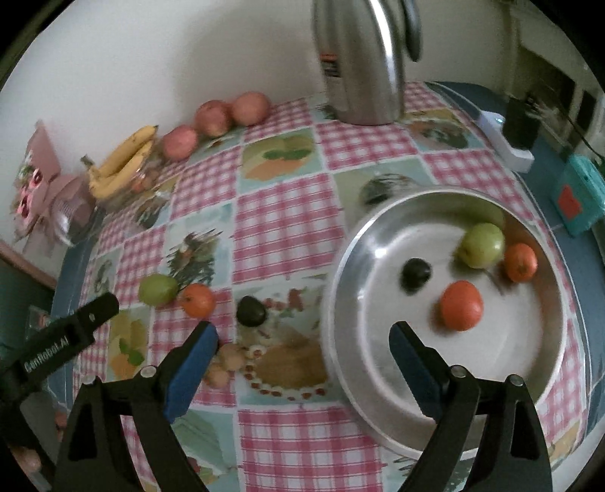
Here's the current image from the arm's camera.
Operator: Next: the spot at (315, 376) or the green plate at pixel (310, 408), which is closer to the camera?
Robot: Green plate not found
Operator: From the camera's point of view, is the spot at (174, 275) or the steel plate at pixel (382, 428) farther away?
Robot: The spot at (174, 275)
